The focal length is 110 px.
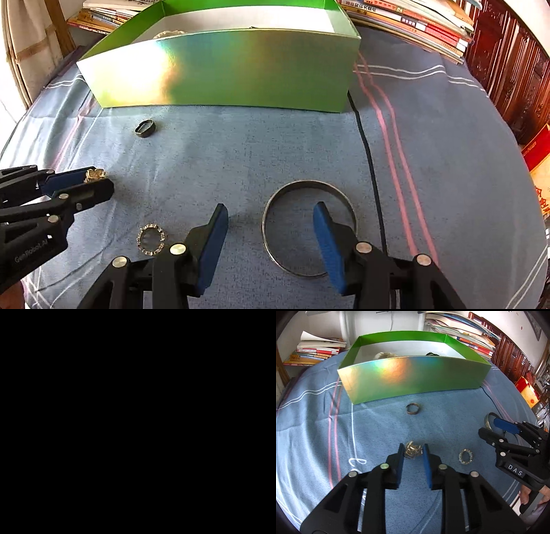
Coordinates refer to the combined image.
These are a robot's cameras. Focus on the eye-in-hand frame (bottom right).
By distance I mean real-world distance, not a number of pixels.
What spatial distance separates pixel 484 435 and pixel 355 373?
0.200 meters

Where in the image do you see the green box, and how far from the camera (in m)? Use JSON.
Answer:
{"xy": [413, 379], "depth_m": 0.148}

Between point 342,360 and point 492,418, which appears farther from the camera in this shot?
point 492,418

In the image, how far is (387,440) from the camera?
0.133 meters

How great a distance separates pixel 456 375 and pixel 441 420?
8.3 centimetres

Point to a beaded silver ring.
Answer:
(465,456)

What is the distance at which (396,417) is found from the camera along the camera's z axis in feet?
0.496

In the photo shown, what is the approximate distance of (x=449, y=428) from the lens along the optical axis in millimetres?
149

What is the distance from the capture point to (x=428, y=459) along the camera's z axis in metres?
0.087

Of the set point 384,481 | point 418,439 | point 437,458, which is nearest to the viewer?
point 384,481

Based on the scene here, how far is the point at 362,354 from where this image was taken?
22.6 cm

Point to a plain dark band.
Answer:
(412,408)

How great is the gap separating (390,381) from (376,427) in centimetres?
6.8

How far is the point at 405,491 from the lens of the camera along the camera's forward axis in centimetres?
10.1

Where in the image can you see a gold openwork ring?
(412,449)

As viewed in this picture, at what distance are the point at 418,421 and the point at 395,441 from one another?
0.144 ft

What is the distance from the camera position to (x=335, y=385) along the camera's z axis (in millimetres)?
181

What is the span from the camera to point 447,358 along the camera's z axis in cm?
12.6

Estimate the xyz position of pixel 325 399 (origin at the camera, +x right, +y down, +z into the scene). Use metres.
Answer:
(-0.181, -0.042, 0.159)

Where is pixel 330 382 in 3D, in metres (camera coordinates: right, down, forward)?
(-0.200, -0.090, 0.185)

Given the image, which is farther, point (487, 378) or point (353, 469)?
point (487, 378)
